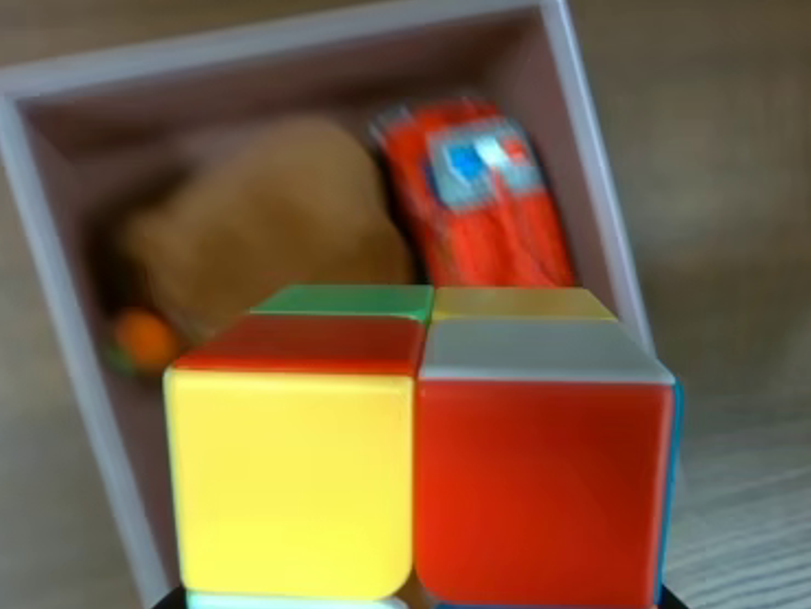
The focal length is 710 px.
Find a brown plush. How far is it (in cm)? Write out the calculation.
Position in the image: (272, 222)
Edge pixels: (135, 263), (383, 191)
Apparent span = √((383 − 135)² + (263 − 191)²) = 258 px
Physical span ≈ 9.3 cm
Distance from the camera = focal length × physical span ÷ apparent span = 710 × 9.3 ÷ 258 = 25.6 cm
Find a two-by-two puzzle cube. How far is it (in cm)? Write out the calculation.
Position in the image: (421, 428)
Edge pixels: (176, 515), (663, 515)
Apparent span = 663 − 176 = 487 px
Physical span ≈ 5.0 cm
Distance from the camera = focal length × physical span ÷ apparent span = 710 × 5.0 ÷ 487 = 7.3 cm
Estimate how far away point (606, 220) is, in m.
0.263
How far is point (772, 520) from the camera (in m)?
0.390
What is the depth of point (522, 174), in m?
0.272
